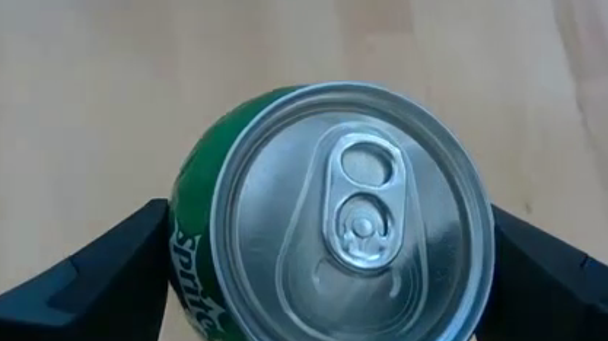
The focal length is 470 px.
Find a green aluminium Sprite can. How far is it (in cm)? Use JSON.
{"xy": [331, 241], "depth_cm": 8.0}
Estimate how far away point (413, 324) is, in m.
0.080
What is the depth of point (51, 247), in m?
0.235
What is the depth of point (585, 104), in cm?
28.5
